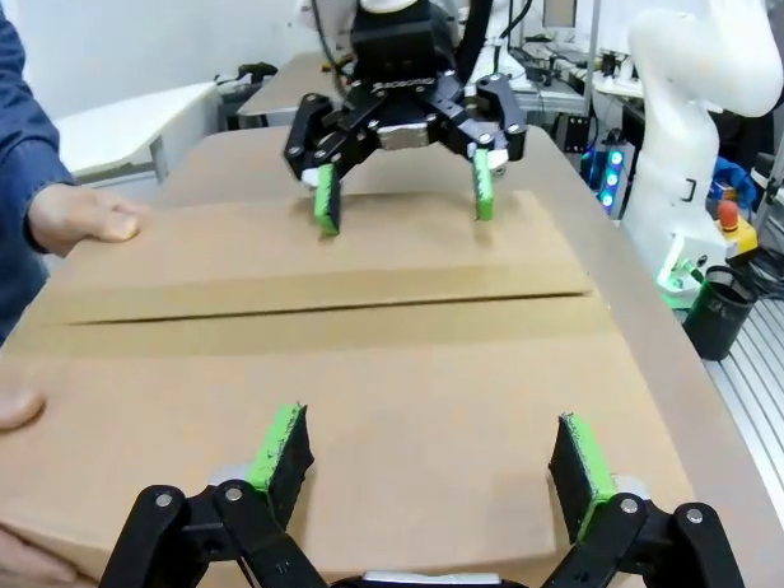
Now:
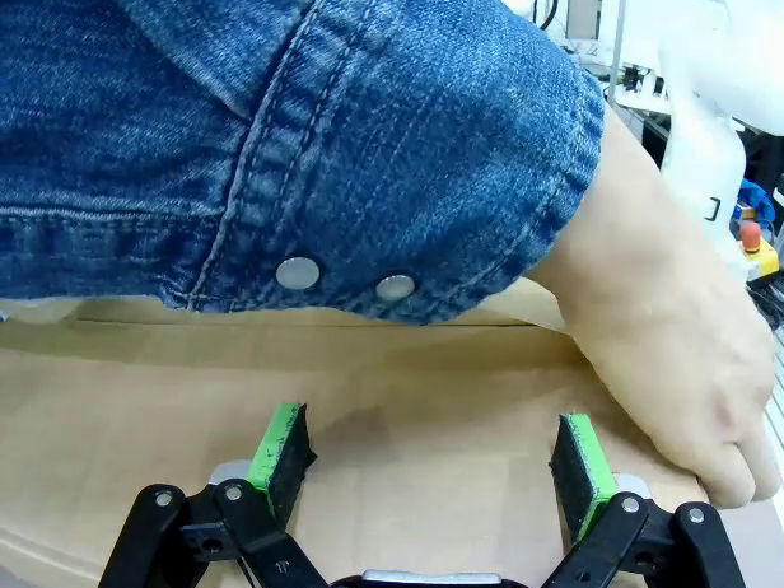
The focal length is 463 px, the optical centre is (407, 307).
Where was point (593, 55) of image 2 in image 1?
[571, 42]
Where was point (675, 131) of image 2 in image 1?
[649, 116]
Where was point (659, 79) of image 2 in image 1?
[635, 65]
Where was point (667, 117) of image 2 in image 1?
[643, 102]
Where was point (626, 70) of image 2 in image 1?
[604, 56]
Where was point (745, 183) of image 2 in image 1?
[723, 164]
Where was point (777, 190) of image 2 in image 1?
[754, 169]
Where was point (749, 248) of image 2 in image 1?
[726, 227]
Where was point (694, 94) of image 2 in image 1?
[666, 80]
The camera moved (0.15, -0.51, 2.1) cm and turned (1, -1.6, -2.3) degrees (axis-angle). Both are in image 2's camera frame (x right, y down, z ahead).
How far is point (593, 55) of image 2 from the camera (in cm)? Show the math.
In image 1: (571, 42)
Lens distortion: too large to triangulate
Estimated depth: about 198.9 cm
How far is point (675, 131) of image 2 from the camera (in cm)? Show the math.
In image 1: (649, 116)
Lens distortion: too large to triangulate
Estimated depth: about 50.7 cm
